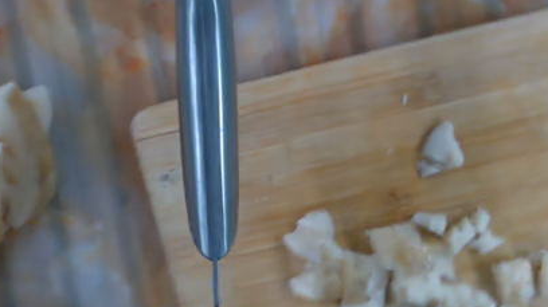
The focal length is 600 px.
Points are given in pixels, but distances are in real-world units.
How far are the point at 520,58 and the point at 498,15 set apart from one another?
32 mm

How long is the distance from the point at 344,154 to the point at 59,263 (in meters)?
0.186

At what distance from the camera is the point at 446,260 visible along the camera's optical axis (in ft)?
1.162

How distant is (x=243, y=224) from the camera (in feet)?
1.163

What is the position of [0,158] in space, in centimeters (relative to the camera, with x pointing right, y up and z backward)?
(-13.5, -0.3, -29.1)

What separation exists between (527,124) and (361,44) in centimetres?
10.4

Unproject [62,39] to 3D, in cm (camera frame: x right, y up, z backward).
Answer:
(-12.7, 6.9, -35.7)

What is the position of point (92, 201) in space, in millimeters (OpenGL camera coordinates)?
(-112, -30, -364)

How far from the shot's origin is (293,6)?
0.366 m

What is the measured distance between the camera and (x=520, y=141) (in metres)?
0.363

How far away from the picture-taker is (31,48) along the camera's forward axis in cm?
35.6

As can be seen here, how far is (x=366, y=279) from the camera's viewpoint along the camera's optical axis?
1.124 feet

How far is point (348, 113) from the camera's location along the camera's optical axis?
356 mm

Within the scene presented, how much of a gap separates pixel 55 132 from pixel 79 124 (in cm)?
1.6

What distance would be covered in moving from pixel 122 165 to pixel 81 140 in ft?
0.097

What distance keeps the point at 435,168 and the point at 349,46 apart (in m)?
0.088

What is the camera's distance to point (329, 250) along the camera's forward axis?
1.111 ft

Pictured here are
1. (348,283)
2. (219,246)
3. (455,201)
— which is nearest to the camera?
(219,246)

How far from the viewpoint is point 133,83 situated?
362 millimetres

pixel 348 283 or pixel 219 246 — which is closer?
pixel 219 246

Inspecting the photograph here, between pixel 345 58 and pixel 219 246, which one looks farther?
pixel 345 58

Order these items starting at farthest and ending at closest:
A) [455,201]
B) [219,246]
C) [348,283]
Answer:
1. [455,201]
2. [348,283]
3. [219,246]

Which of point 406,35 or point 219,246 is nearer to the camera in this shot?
point 219,246
